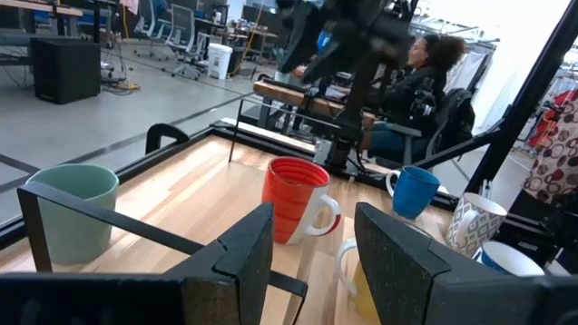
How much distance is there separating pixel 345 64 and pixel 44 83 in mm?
3660

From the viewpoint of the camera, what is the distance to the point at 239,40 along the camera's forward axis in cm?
529.9

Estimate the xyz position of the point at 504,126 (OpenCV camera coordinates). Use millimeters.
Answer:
(506, -84, 677)

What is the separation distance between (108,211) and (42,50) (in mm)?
3620

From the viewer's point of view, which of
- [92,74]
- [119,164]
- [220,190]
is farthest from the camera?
[92,74]

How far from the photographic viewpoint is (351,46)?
318mm

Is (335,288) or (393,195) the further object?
(393,195)

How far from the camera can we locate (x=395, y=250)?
0.073m

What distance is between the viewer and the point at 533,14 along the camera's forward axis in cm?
357.0

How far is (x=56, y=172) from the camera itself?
358 mm

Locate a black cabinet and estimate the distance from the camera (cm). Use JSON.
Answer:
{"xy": [65, 66], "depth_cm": 292.6}

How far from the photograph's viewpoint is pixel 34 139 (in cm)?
227.2

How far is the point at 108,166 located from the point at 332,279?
2.239 m

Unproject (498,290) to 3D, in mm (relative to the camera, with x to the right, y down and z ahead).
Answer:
(31, 19, 43)

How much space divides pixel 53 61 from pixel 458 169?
14.964 feet

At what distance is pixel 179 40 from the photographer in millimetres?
4973

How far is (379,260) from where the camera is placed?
0.083 metres

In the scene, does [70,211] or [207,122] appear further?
[207,122]
